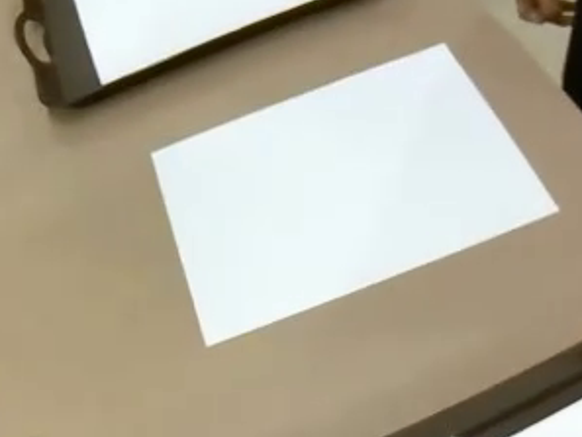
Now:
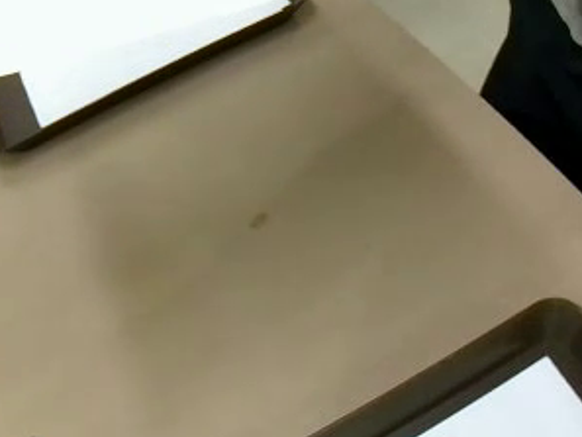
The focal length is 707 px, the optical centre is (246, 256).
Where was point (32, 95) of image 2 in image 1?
[93, 48]
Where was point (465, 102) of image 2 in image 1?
[546, 97]
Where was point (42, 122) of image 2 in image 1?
[103, 79]
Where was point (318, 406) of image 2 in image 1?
[374, 411]
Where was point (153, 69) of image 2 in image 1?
[223, 32]
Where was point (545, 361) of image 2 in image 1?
out of view
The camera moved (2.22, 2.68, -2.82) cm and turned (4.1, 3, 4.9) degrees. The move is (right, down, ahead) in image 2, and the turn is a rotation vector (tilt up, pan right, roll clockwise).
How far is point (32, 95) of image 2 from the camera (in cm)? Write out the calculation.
Match in image 1: (93, 48)
Lens distortion: too large to triangulate
Depth ~ 77.3 cm
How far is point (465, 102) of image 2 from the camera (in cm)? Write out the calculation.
Match in image 1: (546, 97)
Lens distortion: too large to triangulate
Depth ~ 62.6 cm
